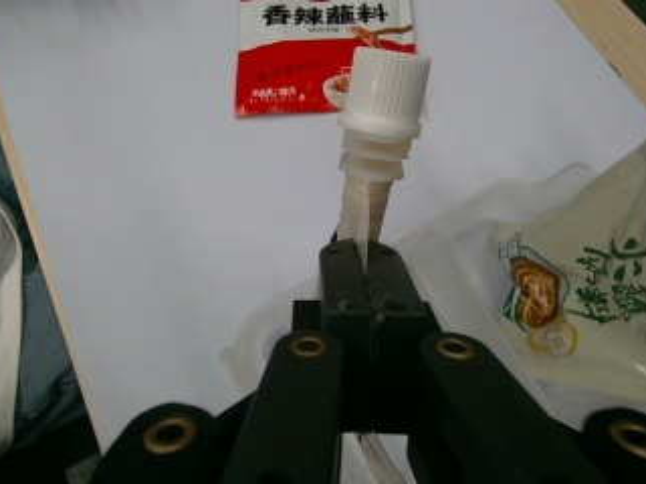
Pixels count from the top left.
i need the depth for the surface at column 358, row 117
In millimeters, please.
Answer:
103 mm.
i need the depth for the red snack packet @ column 324, row 49
In millimeters, please.
Answer:
373 mm.
i need the depth for the surface at column 348, row 273
In millimeters, please.
Answer:
99 mm.
i need the depth for the surface at column 305, row 109
In millimeters, please.
Answer:
368 mm.
i need the depth for the surface at column 428, row 279
In millimeters, please.
Answer:
326 mm.
i need the depth for the surface at column 97, row 35
In millimeters, please.
Answer:
398 mm.
Which is the more distant of the surface at column 194, row 85 and the surface at column 342, row 357?
Answer:
The surface at column 194, row 85.
what is distance between the surface at column 348, row 273 and the surface at column 358, row 117
In millimeters, please.
Answer:
37 mm.
